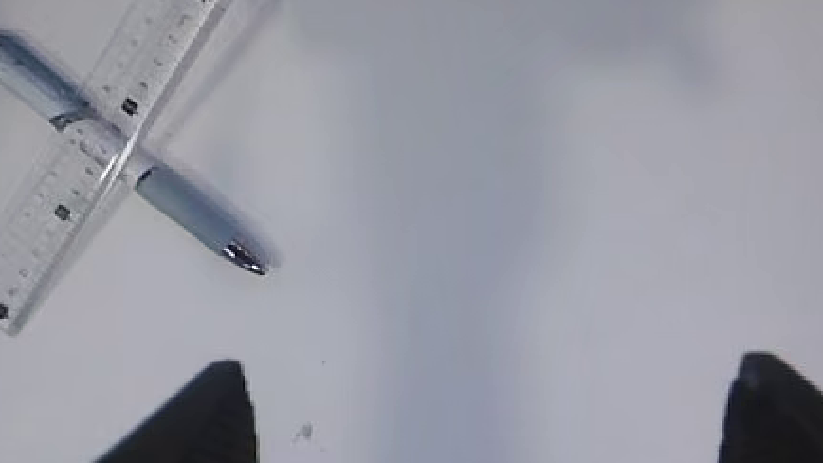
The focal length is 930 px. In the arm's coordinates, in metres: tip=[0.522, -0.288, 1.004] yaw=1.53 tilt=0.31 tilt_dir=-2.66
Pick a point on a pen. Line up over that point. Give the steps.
Pen: pixel (0, 54)
Spot straight below the gripper: (563, 168)
Offset right in the picture ≈ -0.206 m
Offset up in the picture ≈ 0.039 m
Picture right, in the arm's axes = (cos(yaw), sin(yaw)) = (cos(1.53), sin(1.53)) = (0.041, 0.999)
Picture up, in the arm's axes = (-sin(yaw), cos(yaw)) = (-0.999, 0.041)
Move = offset right · picture right + offset up · picture up = -0.206 · (0.041, 0.999) + 0.039 · (-0.999, 0.041) = (-0.047, -0.204) m
Target = tip + move = (0.522, -0.288) + (-0.047, -0.204) = (0.475, -0.492) m
Distance to move = √((-0.047)² + (-0.204)²) = 0.209 m
Lined up to begin with (within 0.02 m)? 0.209 ≥ 0.02, so no
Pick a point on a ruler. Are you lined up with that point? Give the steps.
Ruler: pixel (165, 29)
Spot straight below the gripper: (563, 168)
Offset right in the picture ≈ -0.136 m
Offset up in the picture ≈ 0.047 m
Picture right, in the arm's axes = (cos(yaw), sin(yaw)) = (cos(1.53), sin(1.53)) = (0.041, 0.999)
Picture up, in the arm's axes = (-sin(yaw), cos(yaw)) = (-0.999, 0.041)
Move = offset right · picture right + offset up · picture up = -0.136 · (0.041, 0.999) + 0.047 · (-0.999, 0.041) = (-0.053, -0.134) m
Target = tip + move = (0.522, -0.288) + (-0.053, -0.134) = (0.469, -0.422) m
Distance to move = √((-0.053)² + (-0.134)²) = 0.144 m
Lined up (within 0.02 m)? 0.144 ≥ 0.02, so no
